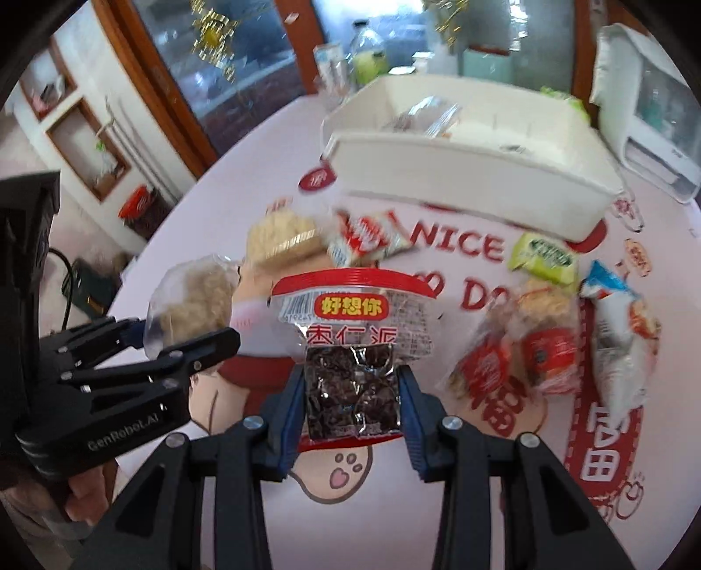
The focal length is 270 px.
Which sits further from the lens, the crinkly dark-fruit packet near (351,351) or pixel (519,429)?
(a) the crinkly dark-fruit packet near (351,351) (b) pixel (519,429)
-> b
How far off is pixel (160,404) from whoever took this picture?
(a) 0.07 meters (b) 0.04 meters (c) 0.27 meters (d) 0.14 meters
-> a
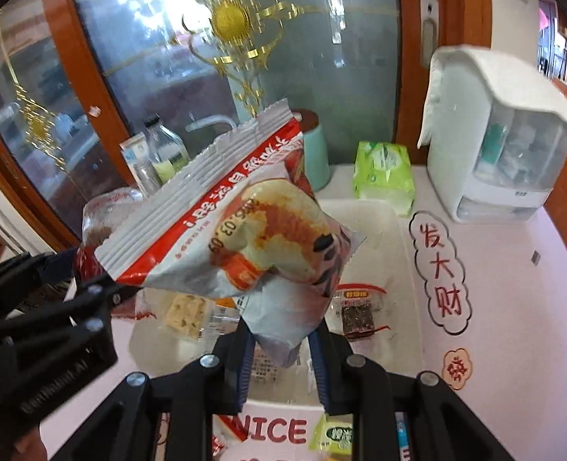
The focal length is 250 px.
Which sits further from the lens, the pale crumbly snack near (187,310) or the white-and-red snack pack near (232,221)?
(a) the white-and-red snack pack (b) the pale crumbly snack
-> b
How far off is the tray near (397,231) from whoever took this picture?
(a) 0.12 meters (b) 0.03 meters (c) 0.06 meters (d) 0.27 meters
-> d
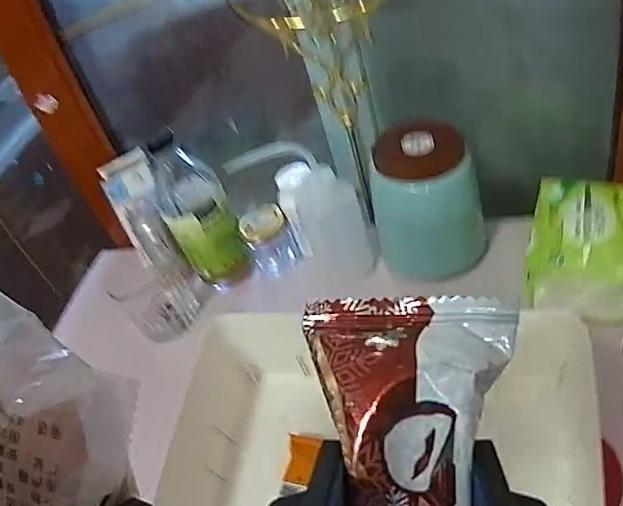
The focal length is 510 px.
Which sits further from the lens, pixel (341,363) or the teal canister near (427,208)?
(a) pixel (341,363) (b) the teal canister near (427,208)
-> b
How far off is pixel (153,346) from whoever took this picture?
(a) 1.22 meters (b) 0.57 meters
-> b
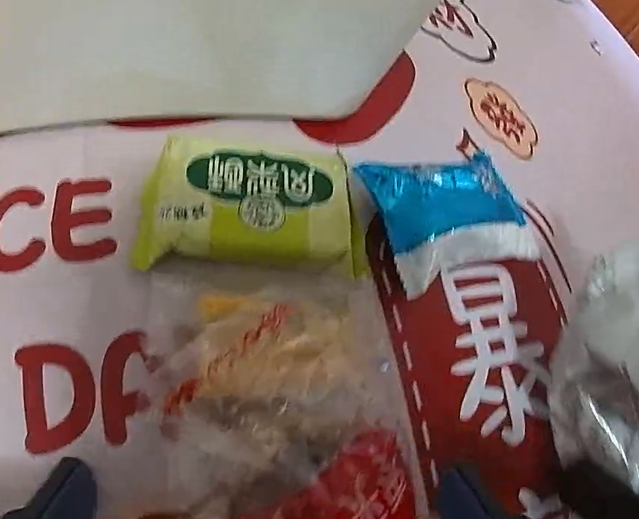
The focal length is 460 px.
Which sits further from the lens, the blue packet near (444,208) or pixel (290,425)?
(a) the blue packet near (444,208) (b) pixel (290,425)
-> a
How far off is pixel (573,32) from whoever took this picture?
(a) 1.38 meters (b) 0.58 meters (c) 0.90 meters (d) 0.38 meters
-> d
